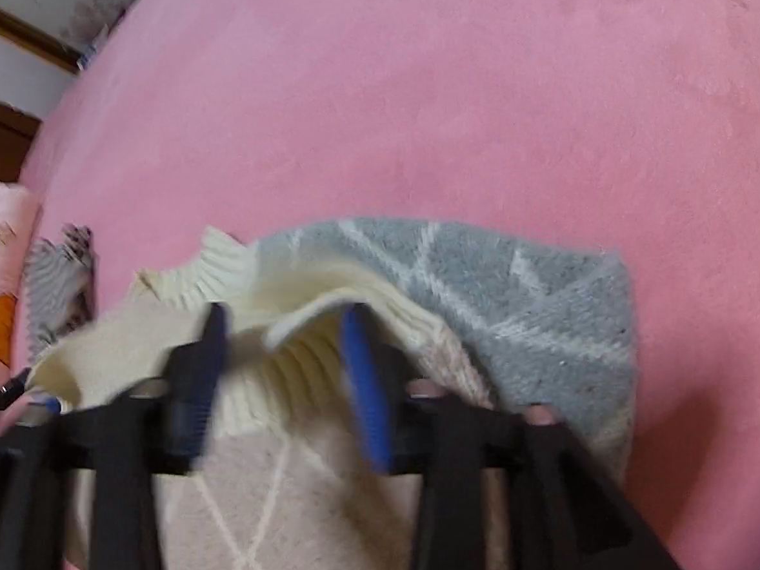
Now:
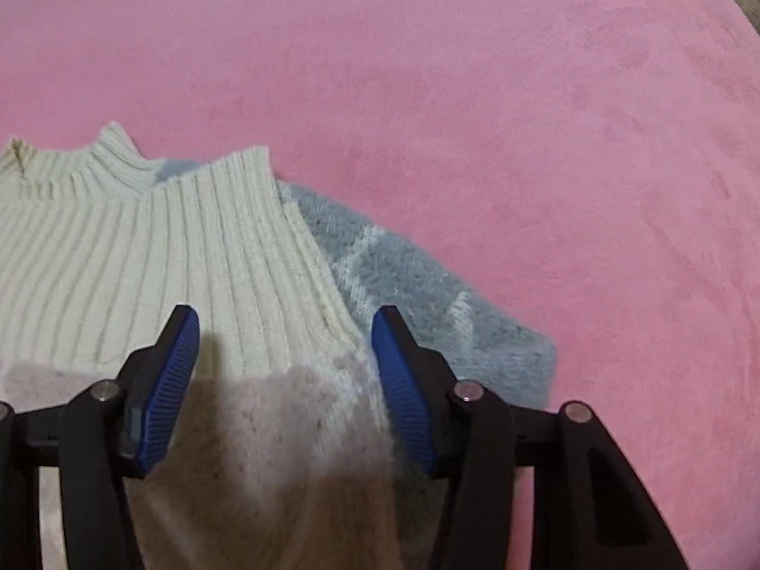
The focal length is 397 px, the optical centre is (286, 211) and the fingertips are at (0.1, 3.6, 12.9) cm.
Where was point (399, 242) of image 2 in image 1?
[452, 228]
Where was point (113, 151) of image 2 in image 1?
[219, 250]
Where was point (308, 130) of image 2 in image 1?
[356, 163]
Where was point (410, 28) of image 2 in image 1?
[397, 22]
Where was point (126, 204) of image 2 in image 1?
[245, 289]
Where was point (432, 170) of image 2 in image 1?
[465, 147]
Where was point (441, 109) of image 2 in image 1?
[453, 86]
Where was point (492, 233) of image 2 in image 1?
[535, 177]
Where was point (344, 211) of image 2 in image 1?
[400, 223]
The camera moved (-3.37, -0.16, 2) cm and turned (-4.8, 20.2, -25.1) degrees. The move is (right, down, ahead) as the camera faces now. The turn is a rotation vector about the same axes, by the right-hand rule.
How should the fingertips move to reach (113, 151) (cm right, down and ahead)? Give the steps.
In image 1: (219, 250)
Lens distortion: too large to triangulate
Estimated depth ~ 20.6 cm
Right of the camera ~ -9.7 cm
Down from the camera ~ -3.4 cm
From the fingertips = (right, down, depth) - fingertips = (-9.7, -3.4, 20.6) - (0.1, 3.6, 12.9) = (-9.8, -7.0, 7.7) cm
Would closing now pinch that exact spot? no
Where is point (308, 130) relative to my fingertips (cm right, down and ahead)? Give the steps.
In image 1: (356, 163)
Lens distortion: small
With the camera's turn undone = (356, 163) rotated by (4.8, -20.2, 25.1) degrees = (240, 134)
Parallax in x = 240 - 308 = -68 px
Pixels from centre = 240 - 286 = -46 px
Depth = (focal length * move right - pixels from centre * move ahead) / parallax = (397 * (-3.37) - (-46) * 2) / (-68) = (-1337.89 - (-92)) / (-68) = -1245.89 / (-68) = 18.3 cm
Right of the camera = (x - centre x) * depth / focal length = (308 - 286) * 18.3 / 397 = 1.0 cm
Down from the camera = (y - centre y) * depth / focal length = (130 - 211) * 18.3 / 397 = -3.7 cm
From the fingertips = (right, down, depth) - fingertips = (1.0, -3.7, 18.3) - (0.1, 3.6, 12.9) = (0.9, -7.3, 5.4) cm
Would closing now pinch that exact spot? no
